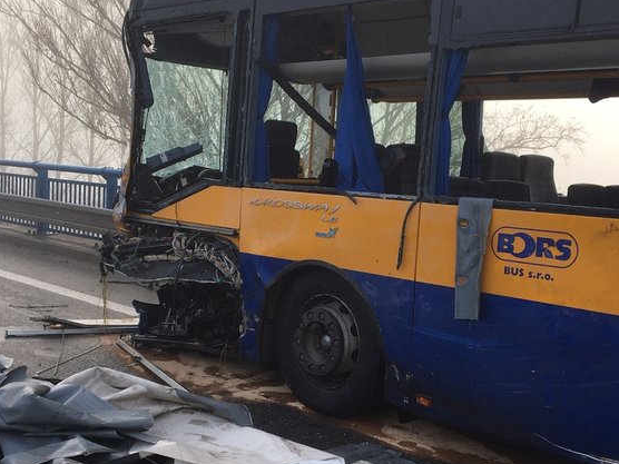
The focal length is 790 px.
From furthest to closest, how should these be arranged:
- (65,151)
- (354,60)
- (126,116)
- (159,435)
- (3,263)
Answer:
(65,151)
(126,116)
(3,263)
(354,60)
(159,435)

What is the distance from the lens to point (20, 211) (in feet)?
45.9

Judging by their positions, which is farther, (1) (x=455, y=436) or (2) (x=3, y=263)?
(2) (x=3, y=263)

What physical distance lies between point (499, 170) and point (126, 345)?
3.41 meters

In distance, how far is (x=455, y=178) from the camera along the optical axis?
443cm

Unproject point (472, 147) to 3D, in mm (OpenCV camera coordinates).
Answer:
(1122, -577, 5456)

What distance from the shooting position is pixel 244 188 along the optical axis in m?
5.57

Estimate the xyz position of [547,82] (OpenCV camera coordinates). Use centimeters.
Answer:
(150, -94, 503)

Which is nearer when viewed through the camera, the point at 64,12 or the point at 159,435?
the point at 159,435

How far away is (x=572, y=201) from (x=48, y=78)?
1999 cm

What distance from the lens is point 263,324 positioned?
215 inches

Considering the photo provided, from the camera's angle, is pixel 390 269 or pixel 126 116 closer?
pixel 390 269

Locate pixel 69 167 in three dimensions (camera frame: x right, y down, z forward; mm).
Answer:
(-3944, -1051, 13019)

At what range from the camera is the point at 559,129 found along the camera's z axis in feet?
16.1

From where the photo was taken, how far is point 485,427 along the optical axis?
4249 mm

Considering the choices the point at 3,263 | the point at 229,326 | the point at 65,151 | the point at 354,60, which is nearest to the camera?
the point at 354,60

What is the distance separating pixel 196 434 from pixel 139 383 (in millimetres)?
583

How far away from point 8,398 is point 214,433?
1.12 m

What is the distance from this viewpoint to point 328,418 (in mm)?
4987

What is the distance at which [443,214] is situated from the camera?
4343mm

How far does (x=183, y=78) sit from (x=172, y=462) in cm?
371

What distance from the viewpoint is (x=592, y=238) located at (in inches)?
147

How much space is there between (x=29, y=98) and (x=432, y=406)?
53.8m
